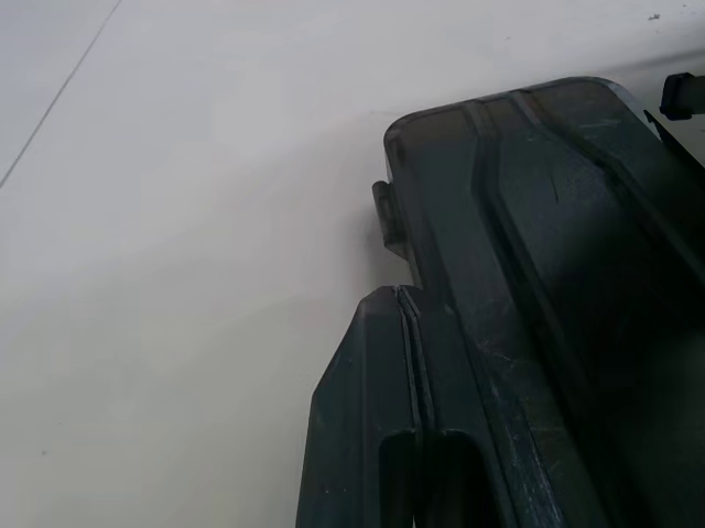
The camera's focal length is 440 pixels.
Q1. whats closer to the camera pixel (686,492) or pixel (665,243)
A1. pixel (686,492)

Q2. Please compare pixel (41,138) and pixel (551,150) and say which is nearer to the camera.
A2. pixel (551,150)

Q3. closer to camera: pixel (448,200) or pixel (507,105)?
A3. pixel (448,200)

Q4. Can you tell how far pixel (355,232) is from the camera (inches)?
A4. 5.5 inches

